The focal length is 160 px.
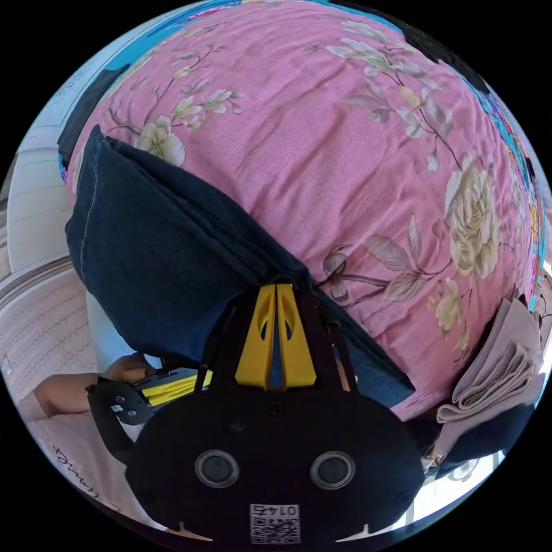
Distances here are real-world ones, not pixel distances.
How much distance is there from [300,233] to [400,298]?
15.6 cm

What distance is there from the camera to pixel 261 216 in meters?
0.168

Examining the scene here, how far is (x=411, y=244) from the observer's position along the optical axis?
0.512 feet

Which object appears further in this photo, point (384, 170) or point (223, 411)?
point (384, 170)

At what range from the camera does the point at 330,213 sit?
159 millimetres

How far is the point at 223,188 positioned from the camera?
160 millimetres

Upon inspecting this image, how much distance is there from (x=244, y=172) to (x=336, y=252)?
137 mm

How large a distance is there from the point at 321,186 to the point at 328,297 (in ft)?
0.417

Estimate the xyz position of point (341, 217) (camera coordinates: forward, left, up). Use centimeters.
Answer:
(15.9, -7.0, 7.2)

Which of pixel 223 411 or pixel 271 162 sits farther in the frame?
pixel 271 162

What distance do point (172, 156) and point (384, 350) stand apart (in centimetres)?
40.7

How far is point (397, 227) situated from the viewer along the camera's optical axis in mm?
154

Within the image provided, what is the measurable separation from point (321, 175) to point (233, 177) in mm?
98

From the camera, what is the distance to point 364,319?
194 mm

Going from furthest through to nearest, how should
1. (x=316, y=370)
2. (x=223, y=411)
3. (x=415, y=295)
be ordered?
(x=415, y=295) > (x=316, y=370) > (x=223, y=411)

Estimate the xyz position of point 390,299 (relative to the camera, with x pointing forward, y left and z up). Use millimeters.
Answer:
(180, -147, -21)

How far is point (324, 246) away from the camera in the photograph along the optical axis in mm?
171

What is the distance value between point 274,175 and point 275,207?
0.118ft

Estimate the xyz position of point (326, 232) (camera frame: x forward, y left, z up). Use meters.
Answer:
(0.165, -0.053, 0.056)

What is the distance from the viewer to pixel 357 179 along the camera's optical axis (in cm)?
14.5

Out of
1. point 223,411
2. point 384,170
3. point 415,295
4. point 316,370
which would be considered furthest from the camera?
point 415,295

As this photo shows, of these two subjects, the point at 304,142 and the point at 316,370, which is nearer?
the point at 316,370

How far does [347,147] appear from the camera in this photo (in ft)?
0.439
